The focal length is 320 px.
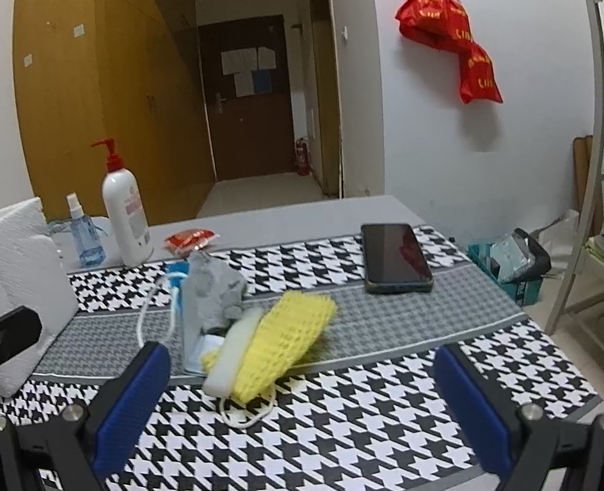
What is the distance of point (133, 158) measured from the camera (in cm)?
156.5

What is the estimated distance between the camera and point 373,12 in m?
1.07

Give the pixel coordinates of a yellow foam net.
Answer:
[286, 340]

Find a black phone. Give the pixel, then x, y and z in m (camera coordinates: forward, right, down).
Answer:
(394, 257), at (0.379, 0.115, 0.015)

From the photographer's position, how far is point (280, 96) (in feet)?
11.69

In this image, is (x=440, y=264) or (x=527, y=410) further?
(x=440, y=264)

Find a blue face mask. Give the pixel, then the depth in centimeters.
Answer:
(177, 272), 23.0 centimeters

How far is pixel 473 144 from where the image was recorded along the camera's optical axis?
52.55 inches

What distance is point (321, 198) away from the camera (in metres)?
2.99

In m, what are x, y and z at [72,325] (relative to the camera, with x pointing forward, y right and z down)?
(0.316, -0.293, 0.100)

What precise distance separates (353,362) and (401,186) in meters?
1.28

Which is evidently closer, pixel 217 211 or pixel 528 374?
pixel 528 374

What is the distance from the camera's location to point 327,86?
253.9cm

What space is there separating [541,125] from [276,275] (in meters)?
1.81

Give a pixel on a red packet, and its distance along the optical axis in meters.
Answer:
(190,238), 0.456 meters

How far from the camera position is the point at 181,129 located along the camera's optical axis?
2.53 metres

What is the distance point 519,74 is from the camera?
1.18m

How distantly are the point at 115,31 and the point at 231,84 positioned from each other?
237.4 centimetres

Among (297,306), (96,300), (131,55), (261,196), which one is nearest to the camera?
(297,306)

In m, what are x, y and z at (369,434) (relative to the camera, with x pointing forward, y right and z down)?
(0.189, 0.047, 0.131)

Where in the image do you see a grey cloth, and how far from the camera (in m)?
(215, 292), 0.348 m

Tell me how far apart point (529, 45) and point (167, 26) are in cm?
265.0

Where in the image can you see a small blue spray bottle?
(83, 238)
